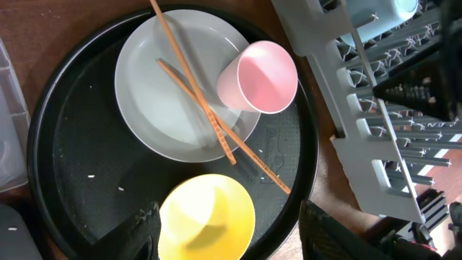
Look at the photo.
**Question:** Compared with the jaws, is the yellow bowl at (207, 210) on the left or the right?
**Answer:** Relative to my fingers, the yellow bowl is on my left.

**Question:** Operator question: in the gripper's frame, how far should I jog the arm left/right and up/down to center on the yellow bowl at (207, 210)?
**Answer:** The alignment correction needed for the yellow bowl at (207, 210) in the gripper's own frame is 3.1 cm to the left and 16.1 cm down.

